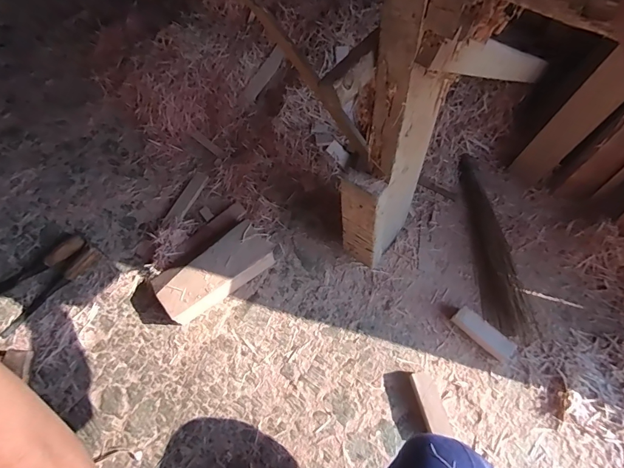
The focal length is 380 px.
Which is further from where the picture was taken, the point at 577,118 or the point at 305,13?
the point at 305,13

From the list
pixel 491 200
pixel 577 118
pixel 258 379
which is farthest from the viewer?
pixel 491 200

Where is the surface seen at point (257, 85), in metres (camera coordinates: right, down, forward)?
(-0.146, -0.398, 1.008)

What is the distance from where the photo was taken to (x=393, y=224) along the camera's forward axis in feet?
2.51

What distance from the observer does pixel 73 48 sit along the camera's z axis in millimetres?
1147

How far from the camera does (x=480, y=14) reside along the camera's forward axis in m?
0.36

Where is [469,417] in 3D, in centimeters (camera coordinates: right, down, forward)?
(28.8, 33.6, 71.1)

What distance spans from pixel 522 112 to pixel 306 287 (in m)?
0.69

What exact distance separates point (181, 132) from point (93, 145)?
0.24 meters

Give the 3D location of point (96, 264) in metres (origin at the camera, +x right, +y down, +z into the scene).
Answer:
(-0.494, 0.068, 0.840)

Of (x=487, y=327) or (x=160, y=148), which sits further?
(x=160, y=148)

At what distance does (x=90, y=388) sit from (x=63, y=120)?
29.88 inches

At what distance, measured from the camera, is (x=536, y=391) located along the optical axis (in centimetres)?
73.1

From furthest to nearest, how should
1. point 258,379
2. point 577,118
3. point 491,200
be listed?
point 491,200 → point 577,118 → point 258,379

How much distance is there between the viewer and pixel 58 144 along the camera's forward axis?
1.00 meters

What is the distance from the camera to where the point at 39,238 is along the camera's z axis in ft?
2.86

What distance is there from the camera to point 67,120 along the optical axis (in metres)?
1.05

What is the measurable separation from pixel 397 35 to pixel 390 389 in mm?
609

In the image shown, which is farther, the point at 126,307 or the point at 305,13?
the point at 305,13

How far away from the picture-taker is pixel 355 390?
2.404ft

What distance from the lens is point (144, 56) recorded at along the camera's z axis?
0.99 metres

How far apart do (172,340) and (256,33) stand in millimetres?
808

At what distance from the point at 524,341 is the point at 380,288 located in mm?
293
